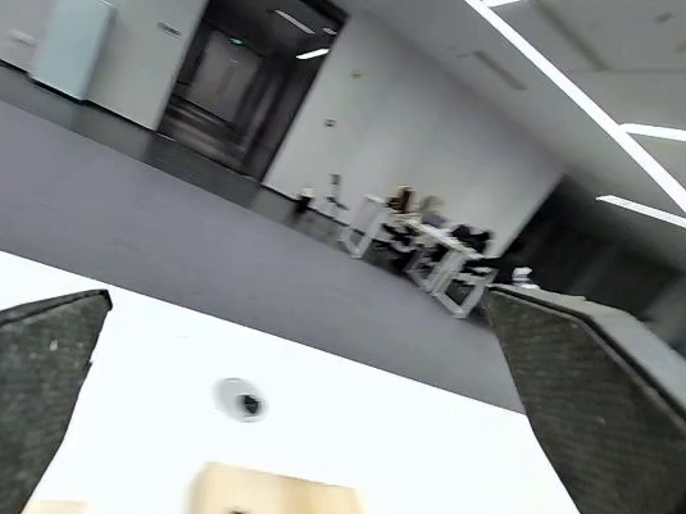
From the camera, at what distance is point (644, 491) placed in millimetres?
63

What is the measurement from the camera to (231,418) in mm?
336

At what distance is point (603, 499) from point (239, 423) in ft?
1.050

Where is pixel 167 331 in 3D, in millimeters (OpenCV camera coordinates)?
(-183, 77, 389)

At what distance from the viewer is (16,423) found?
2.76 inches

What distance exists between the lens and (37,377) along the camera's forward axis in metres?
0.075

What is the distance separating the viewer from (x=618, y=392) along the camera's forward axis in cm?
6.8

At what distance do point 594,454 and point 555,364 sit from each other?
0.017 meters

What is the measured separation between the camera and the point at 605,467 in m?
0.069

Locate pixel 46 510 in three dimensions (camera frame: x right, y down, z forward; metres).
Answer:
(-0.166, 0.143, 0.198)

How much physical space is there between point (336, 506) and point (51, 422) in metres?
0.256

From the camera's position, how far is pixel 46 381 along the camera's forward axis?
78mm

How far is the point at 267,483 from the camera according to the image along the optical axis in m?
0.268

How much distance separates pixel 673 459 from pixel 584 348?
20mm

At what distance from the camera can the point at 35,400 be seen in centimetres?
7.5

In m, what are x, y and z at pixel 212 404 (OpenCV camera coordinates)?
(-0.120, 0.135, 0.339)
